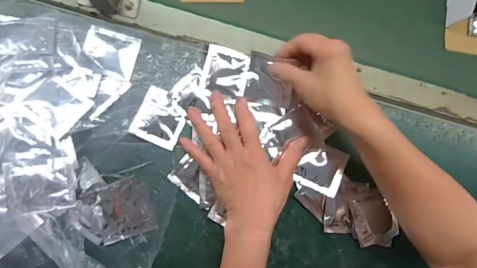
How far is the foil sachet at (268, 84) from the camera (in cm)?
41.4
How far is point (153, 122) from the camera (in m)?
0.413
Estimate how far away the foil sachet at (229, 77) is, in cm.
42.9
